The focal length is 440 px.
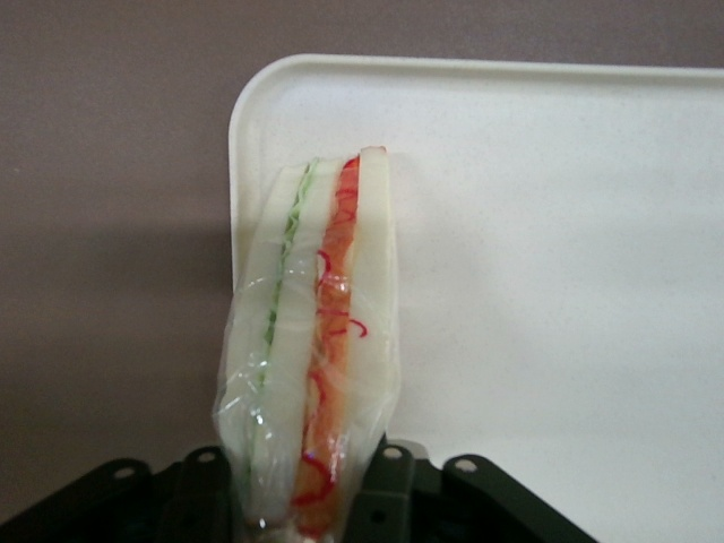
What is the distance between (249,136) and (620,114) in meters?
0.16

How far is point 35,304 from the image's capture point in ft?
0.71

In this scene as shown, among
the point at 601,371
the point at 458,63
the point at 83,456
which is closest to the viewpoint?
the point at 458,63

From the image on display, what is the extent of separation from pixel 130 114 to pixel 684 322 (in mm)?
272

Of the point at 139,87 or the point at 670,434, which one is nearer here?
the point at 139,87

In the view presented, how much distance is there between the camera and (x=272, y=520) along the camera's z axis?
0.348 ft

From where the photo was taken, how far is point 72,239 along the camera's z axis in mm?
209

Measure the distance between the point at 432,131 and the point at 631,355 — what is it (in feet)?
0.47

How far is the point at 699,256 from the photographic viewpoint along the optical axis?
7.77 inches

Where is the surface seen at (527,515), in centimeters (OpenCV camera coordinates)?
(3.4, 5.0, 9.2)

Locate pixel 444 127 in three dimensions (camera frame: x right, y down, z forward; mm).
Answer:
(34, -65, 189)

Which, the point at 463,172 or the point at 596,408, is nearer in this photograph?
the point at 463,172

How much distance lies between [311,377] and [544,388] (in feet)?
0.47

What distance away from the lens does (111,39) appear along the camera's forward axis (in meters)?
0.19

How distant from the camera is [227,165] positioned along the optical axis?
0.652 feet

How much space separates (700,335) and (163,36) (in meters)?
0.28

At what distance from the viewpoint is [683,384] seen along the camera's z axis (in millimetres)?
211

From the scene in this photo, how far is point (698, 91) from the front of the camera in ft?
0.60

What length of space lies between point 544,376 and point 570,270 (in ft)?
0.17

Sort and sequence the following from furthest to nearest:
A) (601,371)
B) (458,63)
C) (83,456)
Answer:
1. (83,456)
2. (601,371)
3. (458,63)

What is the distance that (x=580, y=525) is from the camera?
0.758 ft

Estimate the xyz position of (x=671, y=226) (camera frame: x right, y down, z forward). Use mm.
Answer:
(137, -23, 195)

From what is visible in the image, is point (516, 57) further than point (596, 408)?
No
